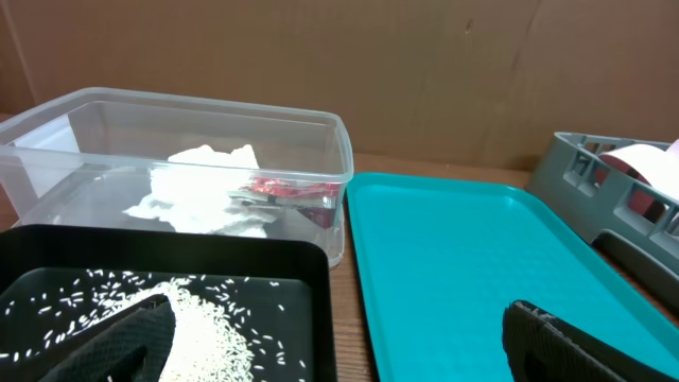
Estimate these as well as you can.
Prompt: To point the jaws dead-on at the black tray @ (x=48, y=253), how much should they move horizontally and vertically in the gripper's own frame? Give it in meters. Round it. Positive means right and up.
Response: (-0.25, -0.10)

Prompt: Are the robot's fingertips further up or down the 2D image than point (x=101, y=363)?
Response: up

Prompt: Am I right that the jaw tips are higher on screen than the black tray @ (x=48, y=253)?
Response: no

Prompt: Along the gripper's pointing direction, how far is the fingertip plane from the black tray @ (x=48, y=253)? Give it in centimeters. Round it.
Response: 17

